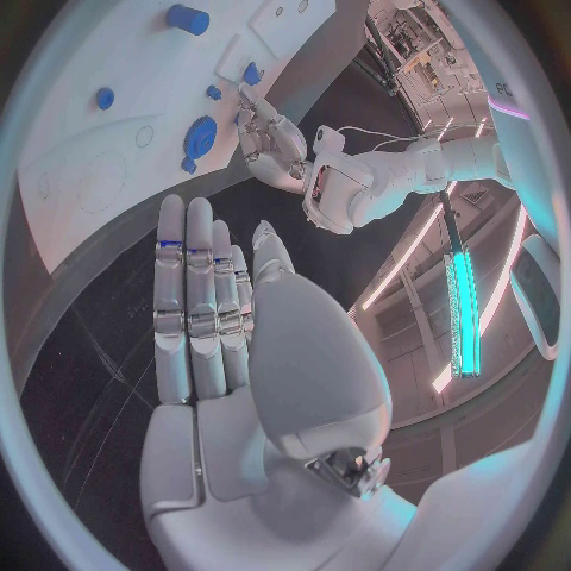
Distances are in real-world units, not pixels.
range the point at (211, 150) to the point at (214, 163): 51 mm
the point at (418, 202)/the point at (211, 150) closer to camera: The point at (211, 150)
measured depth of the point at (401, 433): 1073 mm
